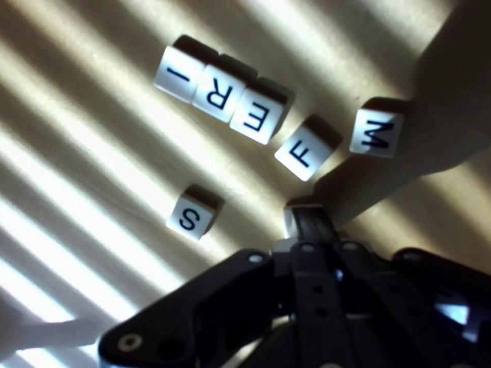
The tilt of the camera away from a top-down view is 20 degrees.
